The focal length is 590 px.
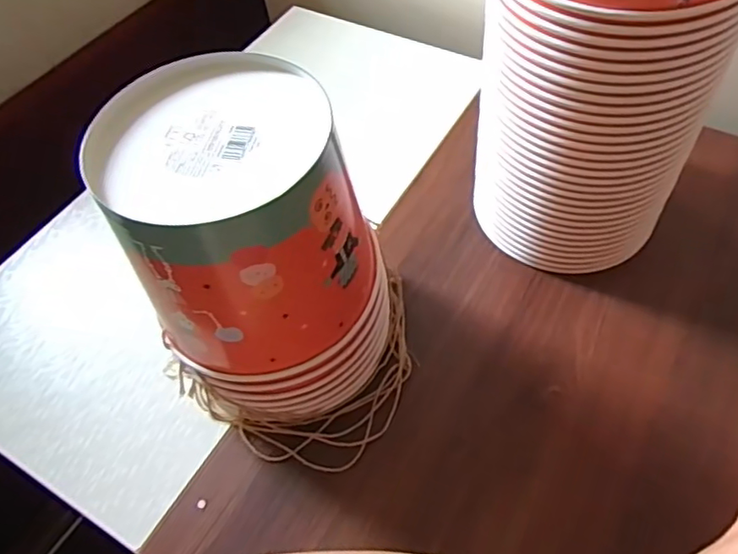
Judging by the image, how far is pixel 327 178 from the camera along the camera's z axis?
1.018 feet

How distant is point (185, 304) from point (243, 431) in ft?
0.475

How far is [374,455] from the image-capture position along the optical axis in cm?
42.3

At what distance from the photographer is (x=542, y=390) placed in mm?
442

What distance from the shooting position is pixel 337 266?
347 millimetres

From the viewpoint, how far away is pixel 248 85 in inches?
13.35

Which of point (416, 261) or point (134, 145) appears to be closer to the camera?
point (134, 145)

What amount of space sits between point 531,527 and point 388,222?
0.275m

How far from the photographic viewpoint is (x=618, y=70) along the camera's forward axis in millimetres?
335

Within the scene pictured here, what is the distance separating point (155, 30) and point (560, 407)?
2.408 ft

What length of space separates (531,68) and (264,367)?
252mm

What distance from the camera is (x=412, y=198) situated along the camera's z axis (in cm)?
55.4

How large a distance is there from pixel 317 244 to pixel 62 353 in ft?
0.948

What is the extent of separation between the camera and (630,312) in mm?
464

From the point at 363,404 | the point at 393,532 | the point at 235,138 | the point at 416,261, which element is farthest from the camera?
the point at 416,261

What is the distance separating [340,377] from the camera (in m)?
0.445

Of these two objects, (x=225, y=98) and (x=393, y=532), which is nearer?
(x=225, y=98)

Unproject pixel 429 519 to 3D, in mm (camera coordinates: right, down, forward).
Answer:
(40, 162, 396)

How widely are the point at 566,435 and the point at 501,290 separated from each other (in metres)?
0.128

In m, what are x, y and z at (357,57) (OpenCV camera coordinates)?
(-0.015, -0.277, 0.734)

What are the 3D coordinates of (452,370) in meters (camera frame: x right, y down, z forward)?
(0.065, 0.072, 0.455)

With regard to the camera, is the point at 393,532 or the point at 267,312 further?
the point at 393,532

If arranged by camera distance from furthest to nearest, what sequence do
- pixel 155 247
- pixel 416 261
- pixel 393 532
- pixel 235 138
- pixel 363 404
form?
1. pixel 416 261
2. pixel 363 404
3. pixel 393 532
4. pixel 235 138
5. pixel 155 247
